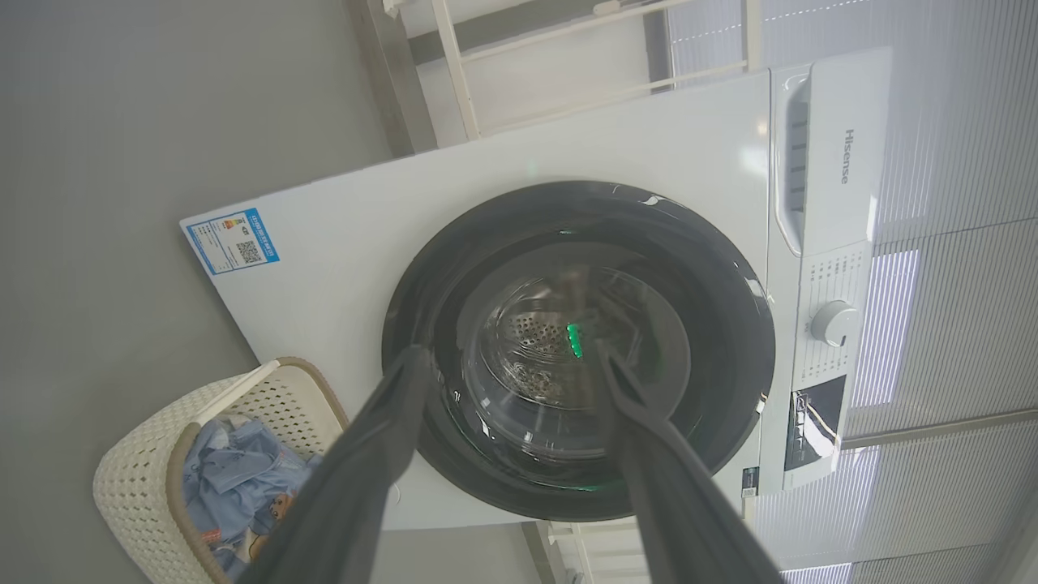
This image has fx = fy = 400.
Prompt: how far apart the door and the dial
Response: approximately 12.6 cm

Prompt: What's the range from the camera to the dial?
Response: approximately 44.4 cm

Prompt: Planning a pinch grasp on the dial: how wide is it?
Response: approximately 4.5 cm

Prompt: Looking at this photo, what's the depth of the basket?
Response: approximately 33.1 cm

